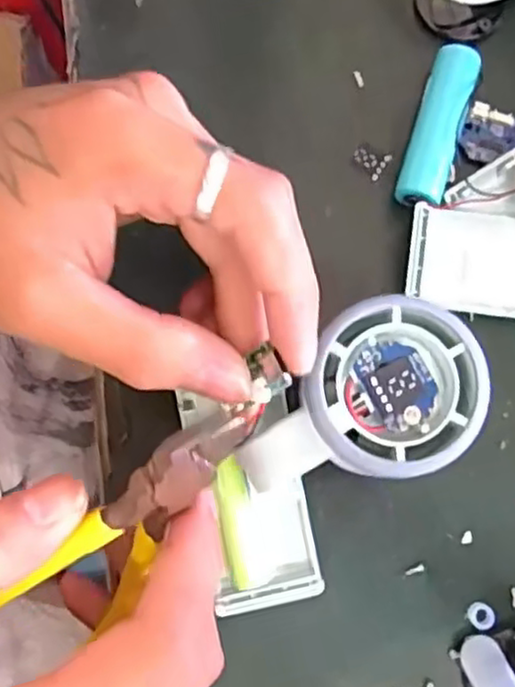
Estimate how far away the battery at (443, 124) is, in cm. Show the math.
Endpoints: (458, 43), (412, 205)
Physical size ~ 6.8 cm
Apparent size = sqrt((458 - 412)**2 + (205 - 43)**2) = 168 px
Focal length ~ 700 px
Distance from the camera = focal length * physical size / apparent size = 700 * 6.8 / 168 = 28.3 cm
